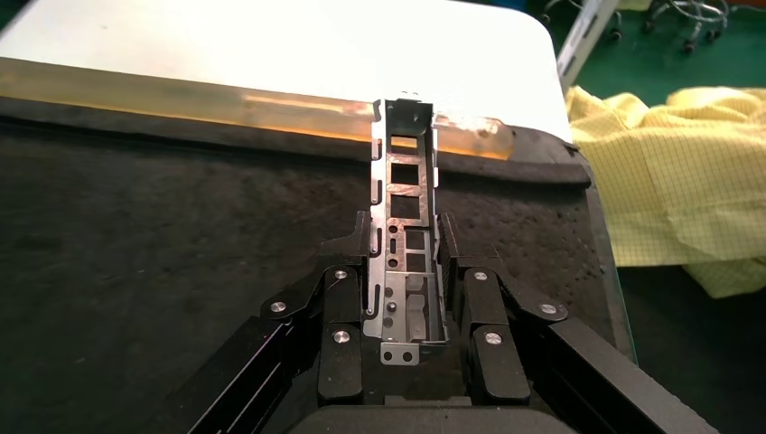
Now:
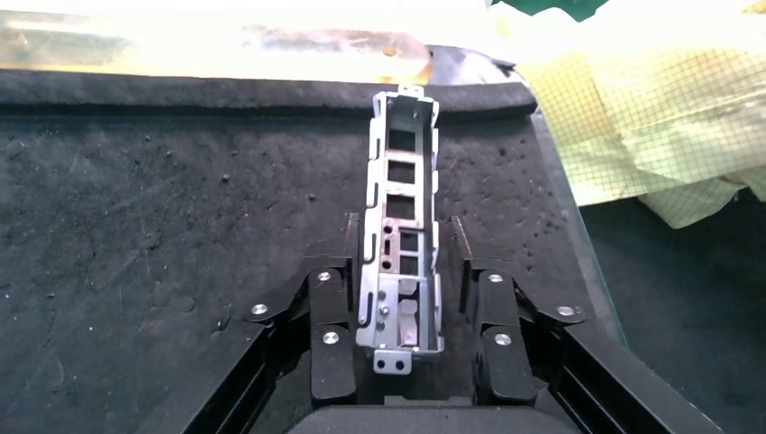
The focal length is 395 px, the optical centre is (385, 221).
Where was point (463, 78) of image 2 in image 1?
[537, 155]
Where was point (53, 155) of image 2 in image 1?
[265, 182]
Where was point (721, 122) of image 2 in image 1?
[756, 213]
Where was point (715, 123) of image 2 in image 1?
[751, 213]
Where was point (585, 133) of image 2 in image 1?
[637, 206]
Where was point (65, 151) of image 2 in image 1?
[272, 180]
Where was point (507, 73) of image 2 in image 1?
[572, 154]
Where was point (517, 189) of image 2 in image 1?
[567, 244]
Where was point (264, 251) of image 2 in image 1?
hidden
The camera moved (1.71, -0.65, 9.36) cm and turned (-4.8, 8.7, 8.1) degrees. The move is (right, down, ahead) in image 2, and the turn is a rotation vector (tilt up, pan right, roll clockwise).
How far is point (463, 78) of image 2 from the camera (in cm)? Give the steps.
Same point in image 1: (537, 155)
Lens distortion: small
Corrected for the turn = (537, 155) rotated by (4.8, -8.7, -8.1) degrees = (461, 108)
Disparity in y = 108 - 78 = 30 px
Pixels from centre = 108 - 221 = -113 px
Depth = (focal length * move down - pixels from centre * move ahead) / disparity = (395 * (-0.65) - (-113) * 9.36) / 30 = (-256.75 - (-1057.68)) / 30 = 800.93 / 30 = 26.7 cm
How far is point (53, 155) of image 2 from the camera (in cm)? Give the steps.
Same point in image 1: (265, 182)
Lens distortion: small
Corrected for the turn = (265, 182) rotated by (4.8, -8.7, -8.1) degrees = (187, 168)
Disparity in x = 187 - 53 = 134 px
Pixels from centre = 187 - 385 = -198 px
Depth = (focal length * move right - pixels from centre * move ahead) / disparity = (395 * 1.71 - (-198) * 9.36) / 134 = (675.45 - (-1853.28)) / 134 = 2528.73 / 134 = 18.9 cm
